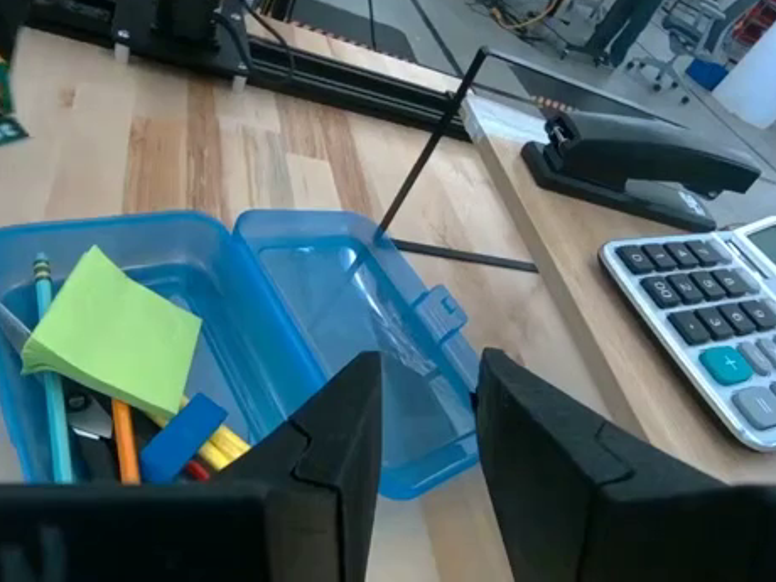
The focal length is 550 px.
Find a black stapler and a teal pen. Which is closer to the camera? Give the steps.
Black stapler: pixel (609, 159), depth ≈ 33.0 cm
Teal pen: pixel (43, 284), depth ≈ 29.8 cm
Comparison: 29.8 < 33.0
Closer to the camera: teal pen
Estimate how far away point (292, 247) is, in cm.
42.7
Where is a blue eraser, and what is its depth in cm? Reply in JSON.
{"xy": [167, 454], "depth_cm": 26.1}
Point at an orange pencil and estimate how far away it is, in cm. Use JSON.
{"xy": [122, 412], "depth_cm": 26.8}
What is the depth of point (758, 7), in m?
4.56
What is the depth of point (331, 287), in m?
0.42
